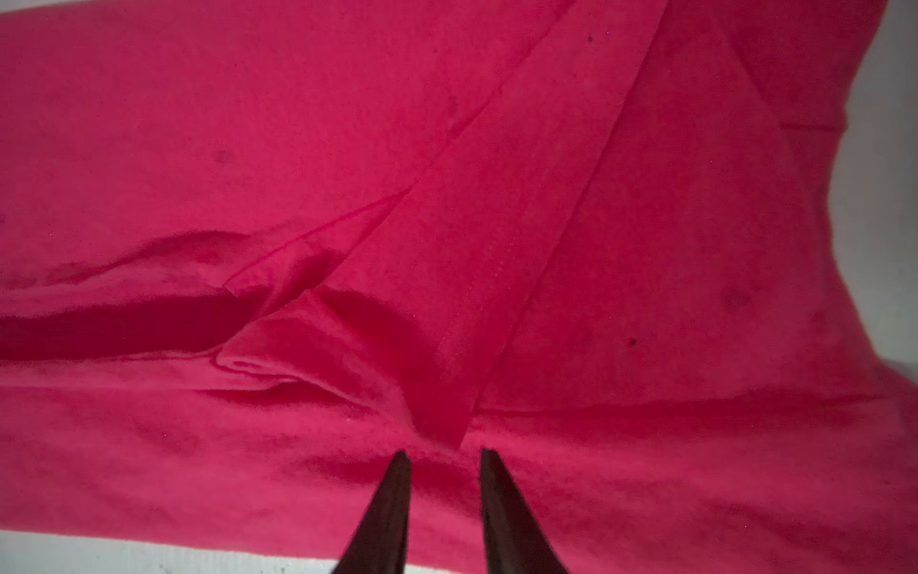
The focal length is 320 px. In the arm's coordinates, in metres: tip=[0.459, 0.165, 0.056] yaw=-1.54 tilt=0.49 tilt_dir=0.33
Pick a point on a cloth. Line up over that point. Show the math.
Cloth: at (347, 149)
Where the gripper would land: (450, 426)
Offset right in the image: about -0.041 m
Offset up in the image: about 0.101 m
Image right, in the arm's axes = (cos(yaw), sin(yaw)) = (cos(-1.54), sin(-1.54)) = (0.031, -1.000)
Image up, in the arm's axes = (-sin(yaw), cos(yaw)) = (1.000, 0.031)
Move = offset right * image right + offset up * image up = -0.041 * (0.031, -1.000) + 0.101 * (1.000, 0.031) = (0.100, 0.044) m
New position = tip + move = (0.459, 0.165) + (0.100, 0.044) = (0.559, 0.209) m
Length of the move = sqrt(0.100^2 + 0.044^2) = 0.109 m
Lined up before moving (within 0.02 m)? 0.109 >= 0.02, so no
